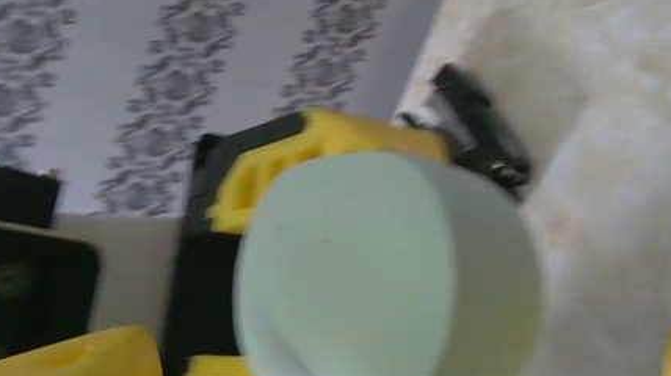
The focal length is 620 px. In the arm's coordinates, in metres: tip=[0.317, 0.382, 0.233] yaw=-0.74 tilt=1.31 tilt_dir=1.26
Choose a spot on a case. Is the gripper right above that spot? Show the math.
Case: pixel (377, 289)
Going straight down, the gripper lands at: (412, 356)
Gap right in the picture ≈ 0.008 m, after correcting for the viewing angle (in raw pixels, the point is left of the landing spot)
Gap up in the picture ≈ 0.006 m
Picture right, in the arm's axes = (cos(yaw), sin(yaw)) = (cos(-0.74), sin(-0.74)) = (0.738, -0.674)
Picture up, in the arm's axes = (-sin(yaw), cos(yaw)) = (0.674, 0.738)
Move = gap right × picture right + gap up × picture up = 0.008 × (0.738, -0.674) + 0.006 × (0.674, 0.738) = (0.010, -0.001) m
Goal = tip + move = (0.317, 0.382) + (0.010, -0.001) = (0.327, 0.381) m
Distance to move = √(0.010² + (-0.001)²) = 0.010 m
Lined up (within 0.02 m)? 0.010 < 0.02, so yes
